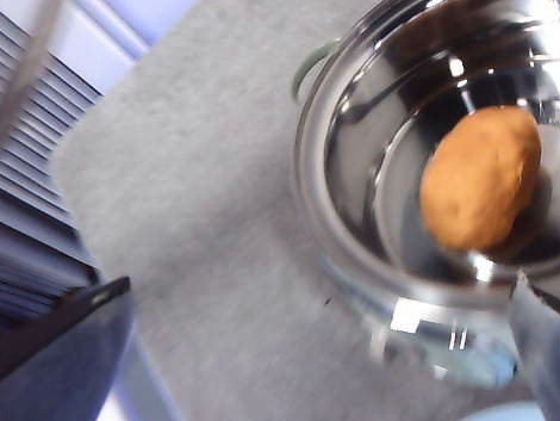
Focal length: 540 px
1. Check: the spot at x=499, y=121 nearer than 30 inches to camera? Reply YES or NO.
YES
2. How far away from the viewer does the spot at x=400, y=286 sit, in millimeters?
266 millimeters
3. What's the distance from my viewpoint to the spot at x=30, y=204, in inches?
59.8 inches
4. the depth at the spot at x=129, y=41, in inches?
55.6 inches
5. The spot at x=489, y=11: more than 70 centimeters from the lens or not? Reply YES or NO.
NO
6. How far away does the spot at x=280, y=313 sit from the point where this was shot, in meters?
0.454 meters
